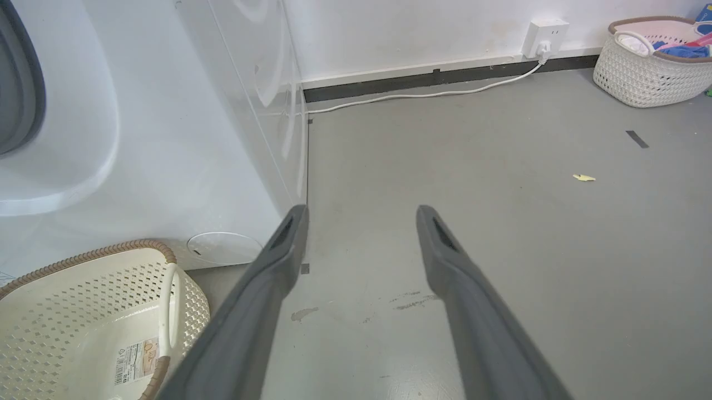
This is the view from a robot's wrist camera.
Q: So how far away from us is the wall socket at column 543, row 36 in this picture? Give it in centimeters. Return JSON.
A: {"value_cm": 72.2}
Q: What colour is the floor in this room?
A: Grey
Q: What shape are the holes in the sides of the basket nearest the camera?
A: Small and round
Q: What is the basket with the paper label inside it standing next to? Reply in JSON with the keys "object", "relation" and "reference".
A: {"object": "basket with paper label", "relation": "next to", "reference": "large white appliance"}
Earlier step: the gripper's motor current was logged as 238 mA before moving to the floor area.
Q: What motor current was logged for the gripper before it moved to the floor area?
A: 238 mA
